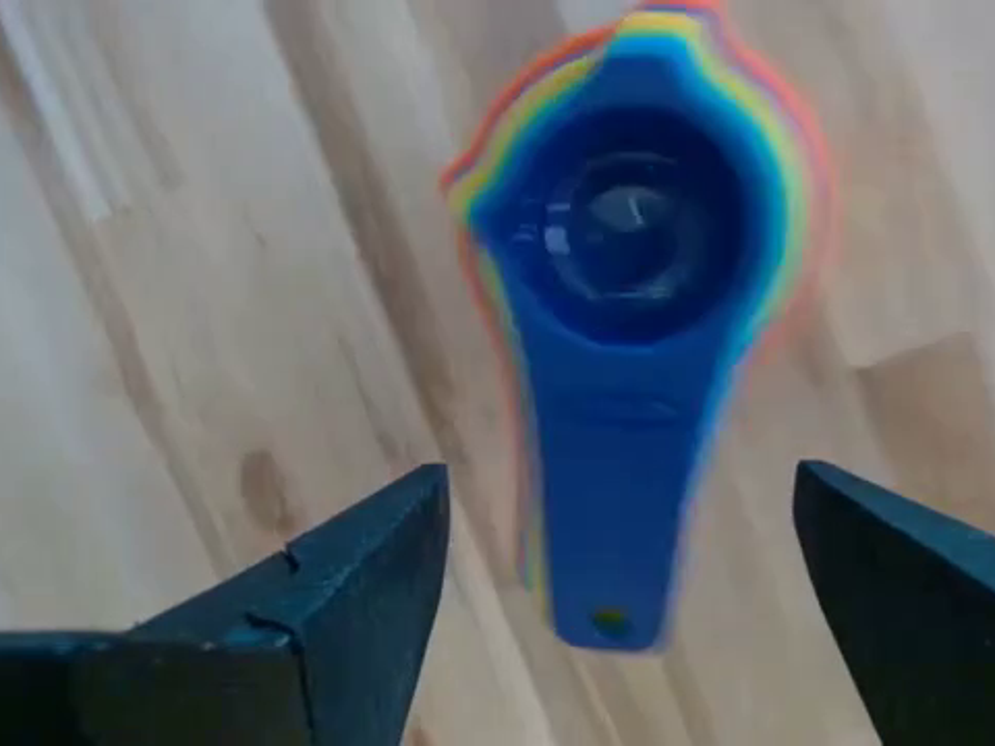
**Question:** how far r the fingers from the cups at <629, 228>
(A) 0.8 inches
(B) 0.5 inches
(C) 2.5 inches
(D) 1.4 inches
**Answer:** (C) 2.5 inches

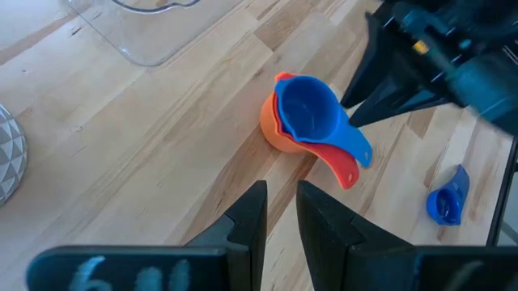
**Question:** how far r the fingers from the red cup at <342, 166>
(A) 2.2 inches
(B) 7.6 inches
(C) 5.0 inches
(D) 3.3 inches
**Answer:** (B) 7.6 inches

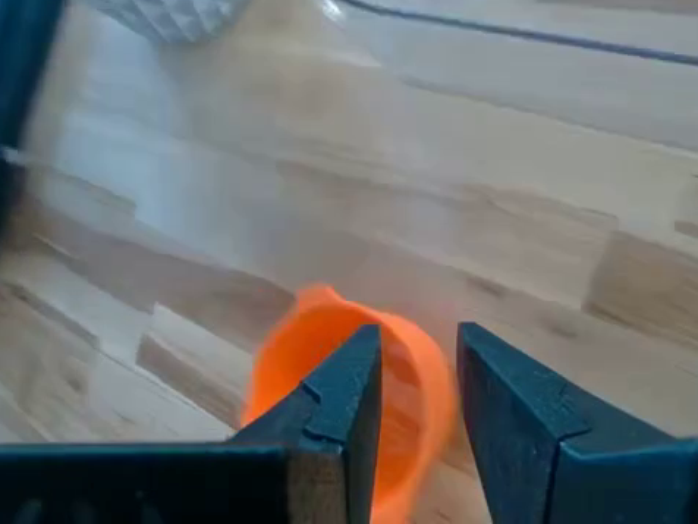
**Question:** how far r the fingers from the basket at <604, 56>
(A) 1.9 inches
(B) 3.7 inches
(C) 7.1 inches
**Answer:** (C) 7.1 inches

